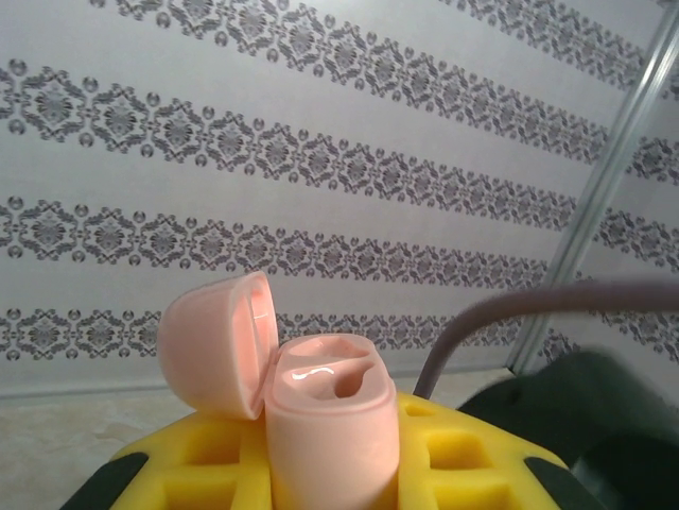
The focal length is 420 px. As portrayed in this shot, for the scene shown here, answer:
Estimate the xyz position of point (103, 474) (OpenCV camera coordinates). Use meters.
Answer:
(-0.033, 0.031, 0.059)

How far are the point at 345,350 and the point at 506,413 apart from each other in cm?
6.0

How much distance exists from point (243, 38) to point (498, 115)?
0.406 m

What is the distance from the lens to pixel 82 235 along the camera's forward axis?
474mm

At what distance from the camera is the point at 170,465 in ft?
0.201

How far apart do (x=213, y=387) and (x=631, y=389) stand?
0.312 ft

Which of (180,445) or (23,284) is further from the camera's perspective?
(23,284)

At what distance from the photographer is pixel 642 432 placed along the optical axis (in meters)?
0.083

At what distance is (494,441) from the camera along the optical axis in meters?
0.067

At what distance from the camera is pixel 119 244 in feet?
1.623

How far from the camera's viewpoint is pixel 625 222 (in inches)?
30.03

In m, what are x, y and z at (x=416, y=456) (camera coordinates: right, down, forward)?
(0.013, 0.030, 0.063)

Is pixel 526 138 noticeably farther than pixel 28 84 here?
Yes

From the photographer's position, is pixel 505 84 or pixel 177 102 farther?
pixel 505 84

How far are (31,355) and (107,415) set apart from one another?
0.118 metres

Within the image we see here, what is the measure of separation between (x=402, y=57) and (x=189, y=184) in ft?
1.056

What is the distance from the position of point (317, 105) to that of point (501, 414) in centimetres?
48.0

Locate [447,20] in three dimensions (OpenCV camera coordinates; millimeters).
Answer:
(154, -318, 555)

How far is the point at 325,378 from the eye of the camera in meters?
0.075

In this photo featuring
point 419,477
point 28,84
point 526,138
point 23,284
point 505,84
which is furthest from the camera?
point 526,138

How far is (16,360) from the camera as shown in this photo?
0.495 m

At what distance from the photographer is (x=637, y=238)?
2.437 ft

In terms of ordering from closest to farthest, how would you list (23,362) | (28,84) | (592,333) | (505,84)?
(28,84) → (23,362) → (505,84) → (592,333)
